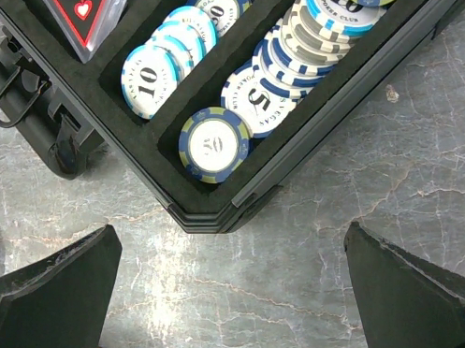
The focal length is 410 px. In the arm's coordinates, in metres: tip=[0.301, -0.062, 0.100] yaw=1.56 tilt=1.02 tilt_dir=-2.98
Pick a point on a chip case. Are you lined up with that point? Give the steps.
Chip case: at (215, 197)
Spot straight below the gripper: (274, 234)
Offset right in the image ~ -0.020 m
Offset up in the image ~ 0.018 m
Image right, in the arm's axes = (cos(yaw), sin(yaw)) = (cos(1.56), sin(1.56)) = (0.011, 1.000)
Image up, in the arm's axes = (-sin(yaw), cos(yaw)) = (-1.000, 0.011)
Move = offset right * image right + offset up * image up = -0.020 * (0.011, 1.000) + 0.018 * (-1.000, 0.011) = (-0.018, -0.020) m
Goal = tip + move = (0.301, -0.062) + (-0.018, -0.020) = (0.283, -0.082) m
Distance to move = sqrt((-0.018)**2 + (-0.020)**2) = 0.027 m
Lined up (within 0.02 m)? 0.027 >= 0.02, so no
